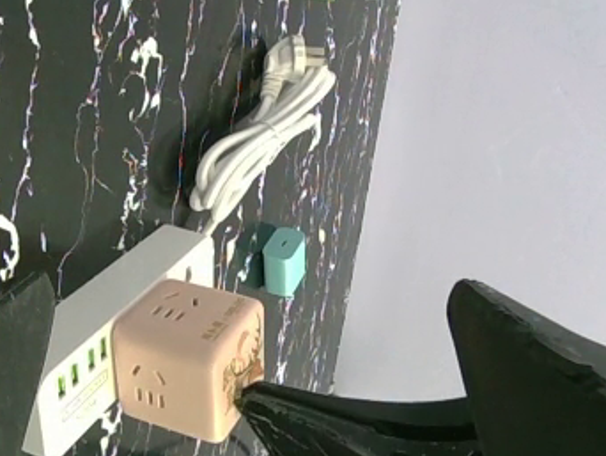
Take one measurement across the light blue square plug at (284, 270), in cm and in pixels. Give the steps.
Physical size ≈ 5.8 cm
Edges: (284, 228), (284, 295)
Size in pixels = 295 − 228 = 67 px
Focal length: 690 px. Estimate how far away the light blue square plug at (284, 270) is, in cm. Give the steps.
Depth = focal length × physical size ÷ size in pixels = 690 × 5.8 ÷ 67 = 59.7 cm
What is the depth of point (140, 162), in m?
0.39
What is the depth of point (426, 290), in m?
0.94
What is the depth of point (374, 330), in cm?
97.6
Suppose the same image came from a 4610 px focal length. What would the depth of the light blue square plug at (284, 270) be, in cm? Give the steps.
Depth = focal length × physical size ÷ size in pixels = 4610 × 5.8 ÷ 67 = 399.1 cm
